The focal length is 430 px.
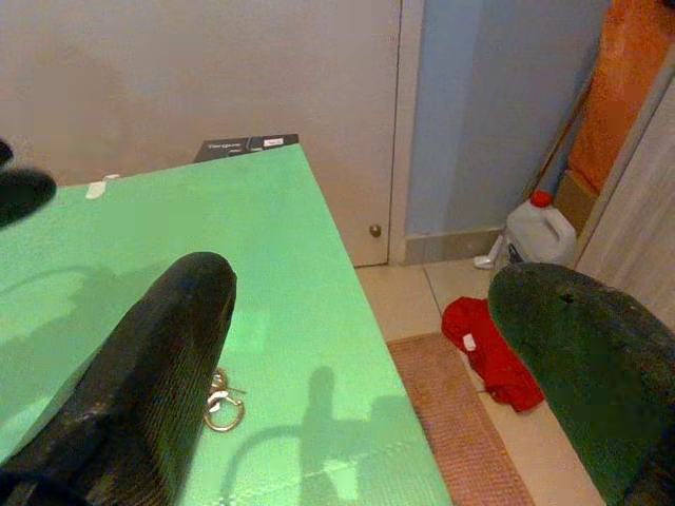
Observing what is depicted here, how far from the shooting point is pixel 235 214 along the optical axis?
44.3 cm

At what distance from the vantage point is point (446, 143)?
916 millimetres

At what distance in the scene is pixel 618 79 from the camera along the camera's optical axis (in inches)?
27.82

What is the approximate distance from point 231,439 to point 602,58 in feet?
2.739

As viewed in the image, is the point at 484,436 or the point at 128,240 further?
the point at 484,436

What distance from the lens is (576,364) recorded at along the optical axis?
75 mm

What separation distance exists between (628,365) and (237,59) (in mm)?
831

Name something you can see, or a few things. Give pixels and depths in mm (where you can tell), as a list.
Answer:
- key ring (222,407)
- brown mat (455,422): 833 mm
- red cloth (492,344)

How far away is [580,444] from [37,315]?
1.290ft

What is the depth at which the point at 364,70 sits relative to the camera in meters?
0.812

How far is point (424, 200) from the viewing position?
3.295 ft

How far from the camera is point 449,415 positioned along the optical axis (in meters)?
0.843

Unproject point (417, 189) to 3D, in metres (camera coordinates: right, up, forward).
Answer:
(0.188, 0.139, 0.982)

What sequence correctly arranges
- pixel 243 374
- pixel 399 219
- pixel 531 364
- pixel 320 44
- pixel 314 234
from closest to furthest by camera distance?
pixel 531 364
pixel 243 374
pixel 314 234
pixel 320 44
pixel 399 219

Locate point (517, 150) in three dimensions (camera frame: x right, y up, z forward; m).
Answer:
(0.403, 0.220, 0.938)

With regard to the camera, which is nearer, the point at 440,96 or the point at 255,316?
the point at 255,316

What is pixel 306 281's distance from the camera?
360 millimetres

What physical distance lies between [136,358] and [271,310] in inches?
11.03
